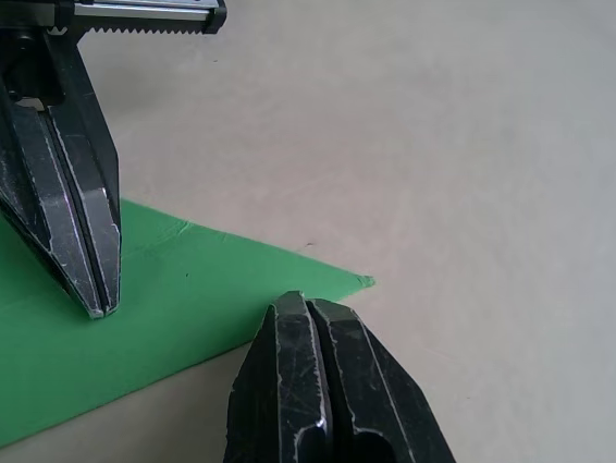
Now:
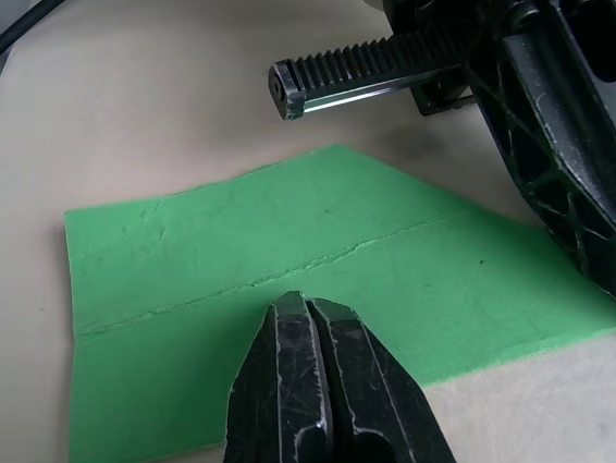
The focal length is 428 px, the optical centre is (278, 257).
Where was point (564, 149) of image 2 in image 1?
moved
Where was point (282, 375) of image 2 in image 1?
on the gripper
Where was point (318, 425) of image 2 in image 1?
on the gripper
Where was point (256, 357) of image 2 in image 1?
on the gripper
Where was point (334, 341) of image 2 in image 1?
on the gripper
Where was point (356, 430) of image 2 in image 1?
on the gripper
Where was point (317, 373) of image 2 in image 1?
on the gripper
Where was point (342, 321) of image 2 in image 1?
on the gripper
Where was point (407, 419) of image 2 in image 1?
on the gripper
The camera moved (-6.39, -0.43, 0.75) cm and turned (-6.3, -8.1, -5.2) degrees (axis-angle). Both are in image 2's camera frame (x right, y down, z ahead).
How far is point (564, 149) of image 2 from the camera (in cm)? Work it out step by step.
Same point in image 1: it moved, so can't triangulate
Depth ~ 8.3 cm
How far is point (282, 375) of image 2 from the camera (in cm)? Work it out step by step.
Same point in image 1: it moves with the camera, so can't triangulate
Depth ~ 6.4 cm
